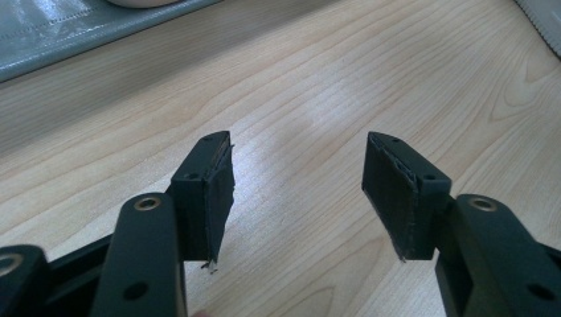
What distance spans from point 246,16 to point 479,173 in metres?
0.202

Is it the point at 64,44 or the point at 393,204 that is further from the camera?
the point at 64,44

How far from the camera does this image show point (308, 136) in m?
0.181

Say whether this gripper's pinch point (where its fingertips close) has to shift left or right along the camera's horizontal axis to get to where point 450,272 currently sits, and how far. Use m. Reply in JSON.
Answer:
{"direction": "right", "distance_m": 0.033}

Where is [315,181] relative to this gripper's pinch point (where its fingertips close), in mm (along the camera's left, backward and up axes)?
(-11, -57, -12)

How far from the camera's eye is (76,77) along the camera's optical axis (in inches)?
6.64

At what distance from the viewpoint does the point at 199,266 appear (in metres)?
0.138

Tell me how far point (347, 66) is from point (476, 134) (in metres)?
0.107

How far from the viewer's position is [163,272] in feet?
0.177

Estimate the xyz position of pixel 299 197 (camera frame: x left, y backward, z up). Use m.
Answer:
(-0.011, -0.163, -0.022)

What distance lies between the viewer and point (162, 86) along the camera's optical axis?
17.7cm

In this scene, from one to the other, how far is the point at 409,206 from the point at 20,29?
9.07 inches

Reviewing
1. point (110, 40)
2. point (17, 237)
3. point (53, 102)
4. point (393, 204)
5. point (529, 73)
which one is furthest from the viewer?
point (529, 73)

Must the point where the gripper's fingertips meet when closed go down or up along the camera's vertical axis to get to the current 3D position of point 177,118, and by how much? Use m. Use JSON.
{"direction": "up", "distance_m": 0.026}

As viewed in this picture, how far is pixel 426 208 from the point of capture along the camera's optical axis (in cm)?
7.9

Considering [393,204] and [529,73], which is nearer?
[393,204]

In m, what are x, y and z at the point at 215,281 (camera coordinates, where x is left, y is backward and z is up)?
(0.031, -0.136, -0.059)

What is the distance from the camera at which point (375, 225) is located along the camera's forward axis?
0.164 metres

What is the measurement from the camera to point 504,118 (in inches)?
8.75

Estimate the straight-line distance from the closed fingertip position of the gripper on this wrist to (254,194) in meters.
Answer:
0.056

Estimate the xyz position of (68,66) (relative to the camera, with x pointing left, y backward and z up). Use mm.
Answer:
(128, -171, 55)

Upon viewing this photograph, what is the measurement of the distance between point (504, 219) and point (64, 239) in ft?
0.552

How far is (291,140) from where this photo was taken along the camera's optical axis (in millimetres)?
178

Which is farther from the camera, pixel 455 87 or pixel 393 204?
pixel 455 87

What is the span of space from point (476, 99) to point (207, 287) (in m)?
0.237

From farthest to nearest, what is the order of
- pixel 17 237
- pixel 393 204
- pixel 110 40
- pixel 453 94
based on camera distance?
1. pixel 453 94
2. pixel 110 40
3. pixel 17 237
4. pixel 393 204

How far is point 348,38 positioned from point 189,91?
0.435ft
